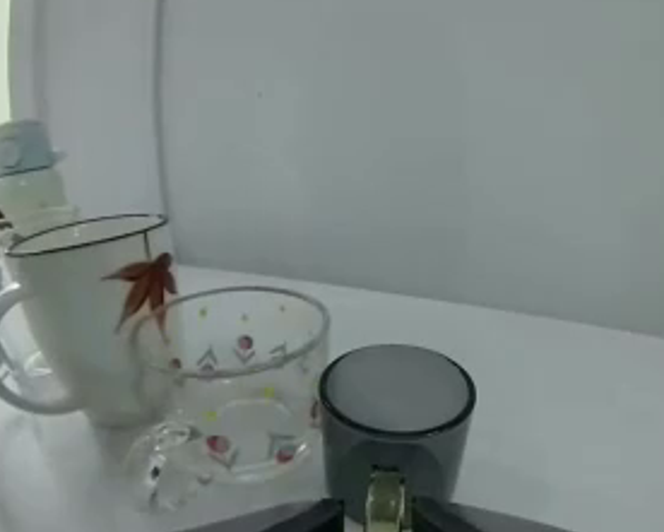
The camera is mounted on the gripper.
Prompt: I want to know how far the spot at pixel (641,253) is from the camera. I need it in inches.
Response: 14.0 inches

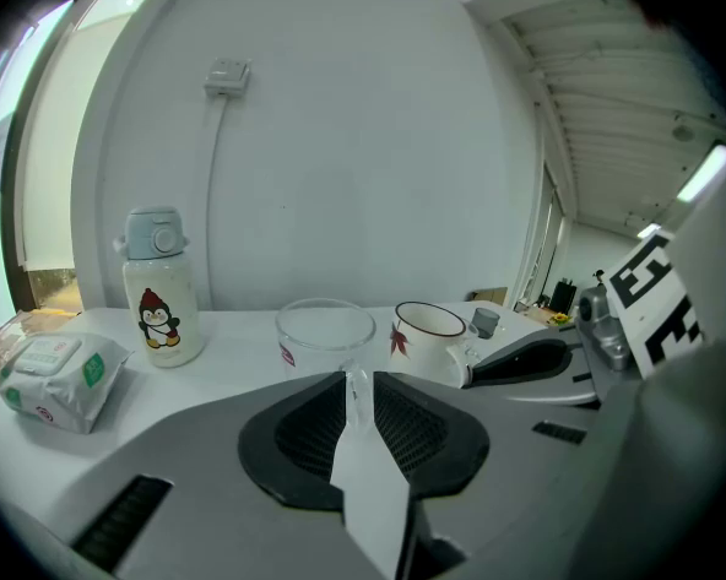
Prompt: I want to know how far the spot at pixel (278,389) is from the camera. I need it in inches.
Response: 2.9 inches

